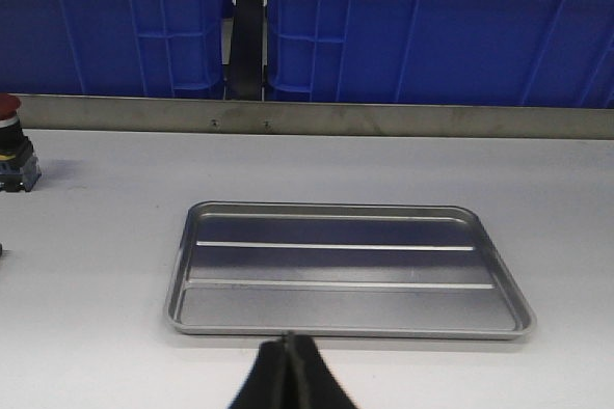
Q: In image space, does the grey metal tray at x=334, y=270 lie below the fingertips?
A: no
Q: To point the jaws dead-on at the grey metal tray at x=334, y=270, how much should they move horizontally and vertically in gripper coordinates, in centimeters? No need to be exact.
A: right 4 centimeters, down 8 centimeters
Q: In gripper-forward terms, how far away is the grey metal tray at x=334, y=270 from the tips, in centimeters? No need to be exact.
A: 24 centimeters
